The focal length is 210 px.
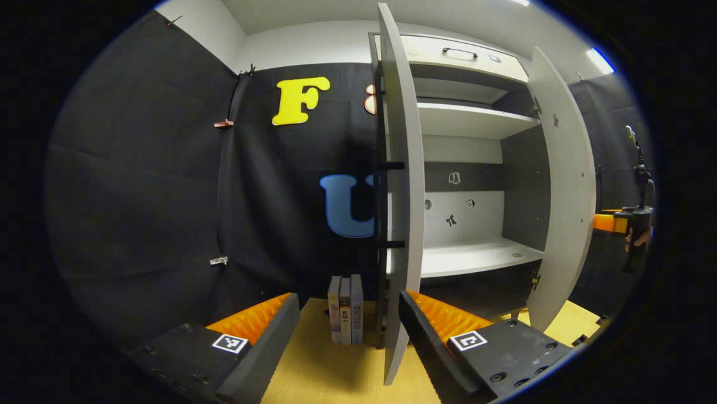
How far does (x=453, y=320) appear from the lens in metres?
0.09

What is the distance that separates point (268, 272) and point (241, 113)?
3.003ft

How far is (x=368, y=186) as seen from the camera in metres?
0.94

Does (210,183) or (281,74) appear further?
(281,74)

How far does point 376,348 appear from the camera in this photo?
0.51 metres

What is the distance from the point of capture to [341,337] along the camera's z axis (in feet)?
1.74

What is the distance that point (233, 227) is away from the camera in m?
0.84

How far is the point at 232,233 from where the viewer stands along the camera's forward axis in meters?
0.83

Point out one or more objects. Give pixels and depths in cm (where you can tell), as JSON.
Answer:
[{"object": "wooden table", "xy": [335, 376]}, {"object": "grey cabinet", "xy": [469, 157], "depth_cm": 69.1}]

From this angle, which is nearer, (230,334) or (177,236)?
(230,334)

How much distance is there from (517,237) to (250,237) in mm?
1150

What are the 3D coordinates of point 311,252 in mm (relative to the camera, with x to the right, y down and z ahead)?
(-222, 274, 932)

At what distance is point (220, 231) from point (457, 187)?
102.1 cm

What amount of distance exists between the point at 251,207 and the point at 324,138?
0.51 m

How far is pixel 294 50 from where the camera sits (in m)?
0.86

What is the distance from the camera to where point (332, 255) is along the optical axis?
0.94 m

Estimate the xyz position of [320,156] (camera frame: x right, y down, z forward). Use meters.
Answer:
(-0.173, -0.241, 0.917)

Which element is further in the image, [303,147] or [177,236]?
[303,147]
